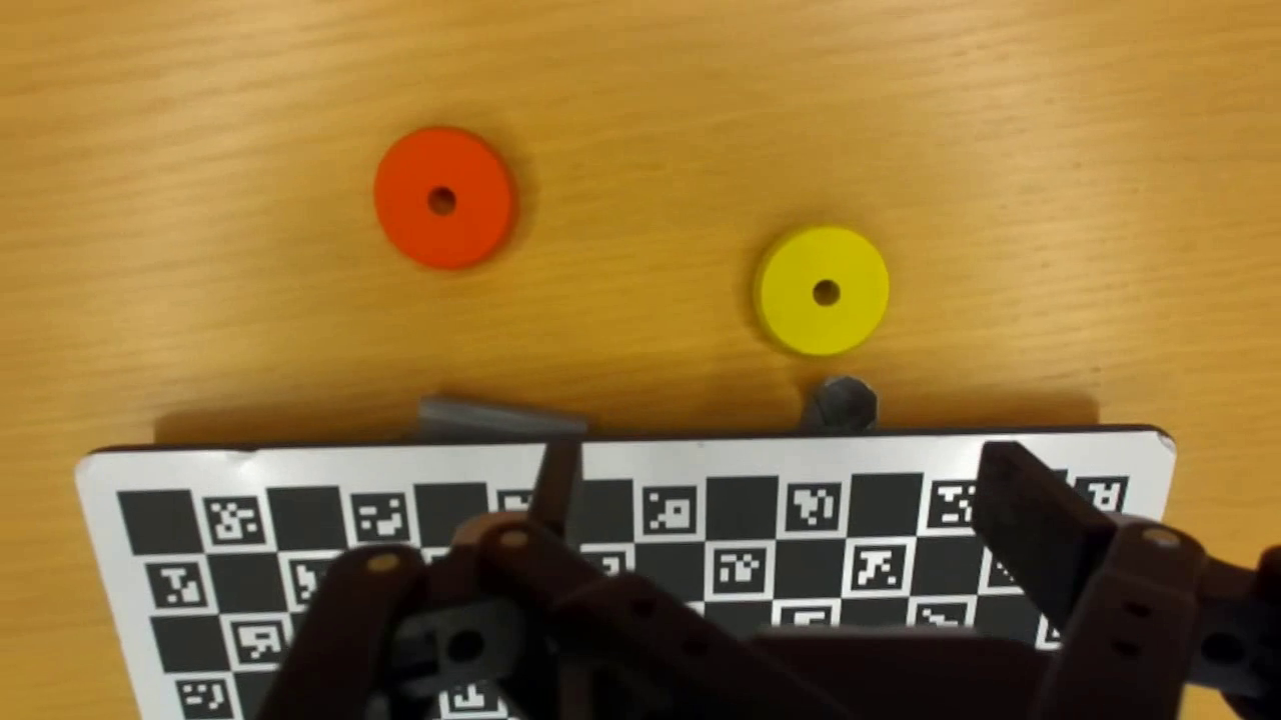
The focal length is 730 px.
> What is the depth value of the black-and-white patterned board, in cm? Just the number.
21
> Give me the depth of the orange disc @ column 442, row 181. (in cm) Just the number.
19
> How wide is the orange disc @ column 442, row 181, for grasping purposes, in cm? Just the number.
4
> Does the yellow disc @ column 821, row 276 have a width larger than 8 centimetres? Answer yes or no.
no
> Need depth of the yellow disc @ column 821, row 276 from the camera. (in cm) Just the number.
20
